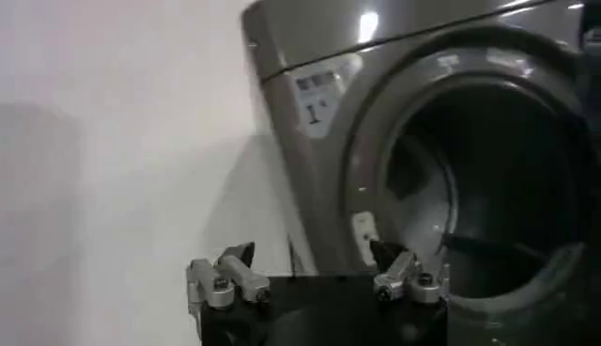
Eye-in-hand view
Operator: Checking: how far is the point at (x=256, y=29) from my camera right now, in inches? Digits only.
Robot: 20.2
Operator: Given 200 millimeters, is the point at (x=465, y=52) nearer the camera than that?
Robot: no
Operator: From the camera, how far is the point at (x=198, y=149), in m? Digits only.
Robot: 1.219
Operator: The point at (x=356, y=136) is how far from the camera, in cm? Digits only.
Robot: 49.8
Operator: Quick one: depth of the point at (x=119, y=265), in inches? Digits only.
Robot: 44.9
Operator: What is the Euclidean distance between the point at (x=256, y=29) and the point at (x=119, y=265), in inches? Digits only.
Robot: 40.9
